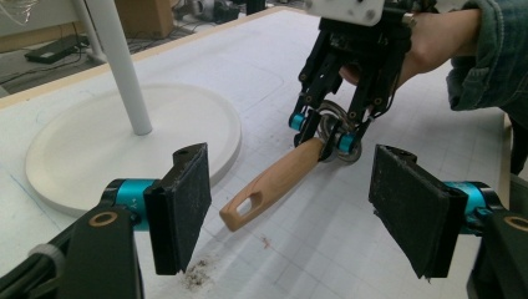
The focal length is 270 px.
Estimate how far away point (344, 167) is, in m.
0.272
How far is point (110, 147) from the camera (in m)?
0.263
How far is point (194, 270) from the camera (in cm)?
18.9
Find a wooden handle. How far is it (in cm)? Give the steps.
Location: (268, 187)
Edge pixels: (264, 170), (283, 195)
Size in the image = √((283 − 264)² + (195 − 170)²) = 31 px
Actual size ≈ 2.3 cm
Distance from the camera = focal length × actual size ÷ size in the image = 270 × 2.3 ÷ 31 = 20.0 cm
